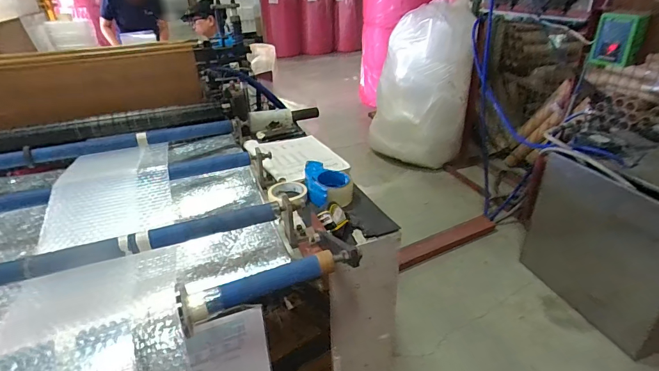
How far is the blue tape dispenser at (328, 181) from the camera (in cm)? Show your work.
Edge pixels: (305, 184), (352, 184)
Physical size ≈ 11.9 cm
Size in pixels = 352 − 305 = 47 px
Focal length ≈ 380 px
Depth = focal length × physical size ÷ size in pixels = 380 × 11.9 ÷ 47 = 96.2 cm
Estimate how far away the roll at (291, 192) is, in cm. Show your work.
Edge pixels: (267, 189), (307, 197)
Physical size ≈ 10.0 cm
Size in pixels = √((307 − 267)² + (197 − 189)²) = 41 px
Depth = focal length × physical size ÷ size in pixels = 380 × 10.0 ÷ 41 = 92.7 cm
